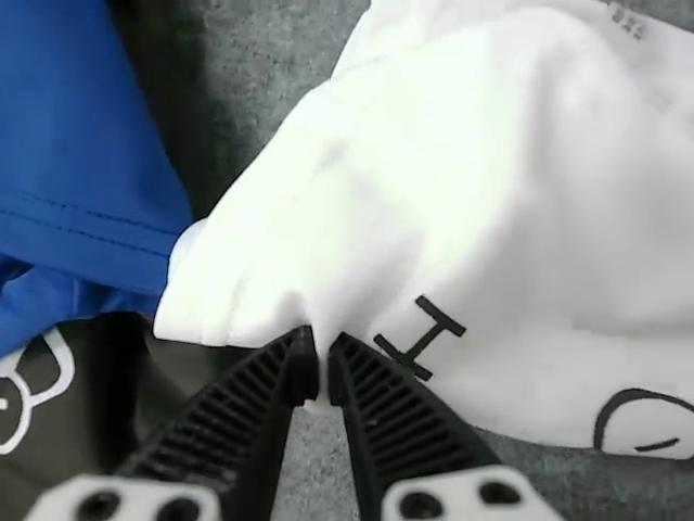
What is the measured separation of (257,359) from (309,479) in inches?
2.97

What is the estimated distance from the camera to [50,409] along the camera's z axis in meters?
0.146

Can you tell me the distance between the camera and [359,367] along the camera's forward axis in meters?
0.109

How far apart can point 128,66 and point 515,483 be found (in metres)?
0.132

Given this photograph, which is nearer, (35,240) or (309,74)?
(35,240)

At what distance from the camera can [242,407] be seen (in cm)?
9.5

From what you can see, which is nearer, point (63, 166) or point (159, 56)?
point (63, 166)

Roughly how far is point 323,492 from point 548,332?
0.091 m

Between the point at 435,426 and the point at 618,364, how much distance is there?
6.3 centimetres

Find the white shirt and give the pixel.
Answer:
(509, 152)

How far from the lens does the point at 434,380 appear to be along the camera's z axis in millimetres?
127

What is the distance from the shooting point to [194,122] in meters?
0.174

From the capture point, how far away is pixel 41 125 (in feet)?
0.410

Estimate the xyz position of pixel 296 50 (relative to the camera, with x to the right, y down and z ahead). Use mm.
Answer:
(-13, -69, 167)

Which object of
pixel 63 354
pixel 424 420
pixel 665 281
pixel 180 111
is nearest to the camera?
pixel 424 420

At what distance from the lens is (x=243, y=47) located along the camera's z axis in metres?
0.171

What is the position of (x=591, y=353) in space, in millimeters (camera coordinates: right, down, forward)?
(64, 25, 125)

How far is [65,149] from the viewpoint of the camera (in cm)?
12.5
